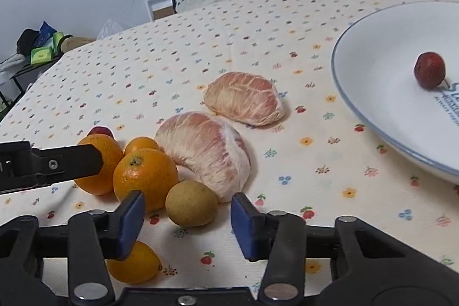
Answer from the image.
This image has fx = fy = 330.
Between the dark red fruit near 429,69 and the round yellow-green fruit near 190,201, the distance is 17.9 centimetres.
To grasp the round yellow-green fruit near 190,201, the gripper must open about 2.8 centimetres.
